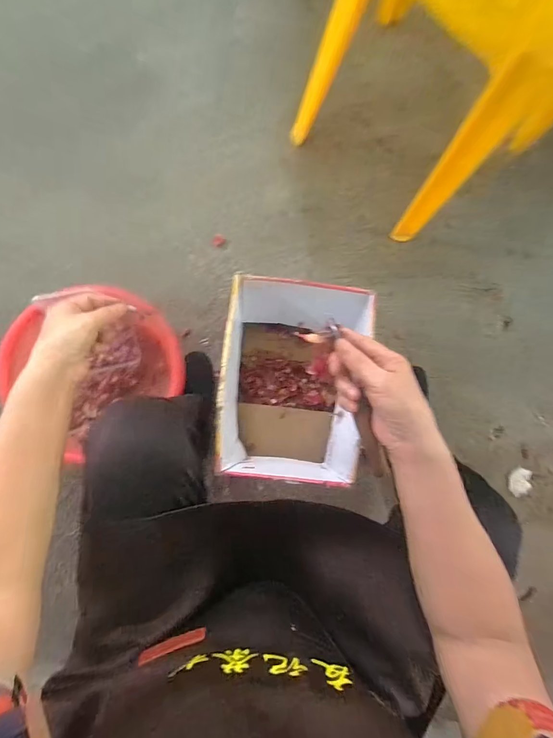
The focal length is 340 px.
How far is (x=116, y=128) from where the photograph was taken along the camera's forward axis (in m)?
0.804

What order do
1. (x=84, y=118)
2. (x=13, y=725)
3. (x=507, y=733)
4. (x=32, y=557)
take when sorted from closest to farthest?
(x=13, y=725) < (x=507, y=733) < (x=32, y=557) < (x=84, y=118)

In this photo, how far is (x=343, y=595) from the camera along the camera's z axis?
41.4 centimetres

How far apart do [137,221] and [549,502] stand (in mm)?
1225

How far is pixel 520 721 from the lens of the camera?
0.232 metres

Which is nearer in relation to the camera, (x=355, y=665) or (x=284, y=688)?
(x=284, y=688)

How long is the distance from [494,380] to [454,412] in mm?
117

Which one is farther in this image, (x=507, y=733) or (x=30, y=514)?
(x=30, y=514)

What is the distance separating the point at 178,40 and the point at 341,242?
0.630 metres

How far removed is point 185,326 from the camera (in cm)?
80.4

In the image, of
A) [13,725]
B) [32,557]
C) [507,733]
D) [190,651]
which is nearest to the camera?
[13,725]

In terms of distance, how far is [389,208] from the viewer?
2.804 feet

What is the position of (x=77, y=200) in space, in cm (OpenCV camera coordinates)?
(-45.2, -38.0, 77.7)

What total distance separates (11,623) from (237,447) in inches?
19.07

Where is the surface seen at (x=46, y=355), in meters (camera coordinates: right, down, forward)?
(-0.231, -0.013, 0.340)

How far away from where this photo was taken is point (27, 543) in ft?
0.966

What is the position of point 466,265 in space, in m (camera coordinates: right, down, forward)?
(0.458, -0.249, 0.833)

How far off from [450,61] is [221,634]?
1.246 meters

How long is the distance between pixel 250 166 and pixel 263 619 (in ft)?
2.899

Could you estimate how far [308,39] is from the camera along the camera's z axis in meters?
0.862

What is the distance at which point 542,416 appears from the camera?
846mm

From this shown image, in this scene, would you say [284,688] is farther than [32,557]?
No

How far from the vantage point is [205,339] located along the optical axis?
81.4 cm
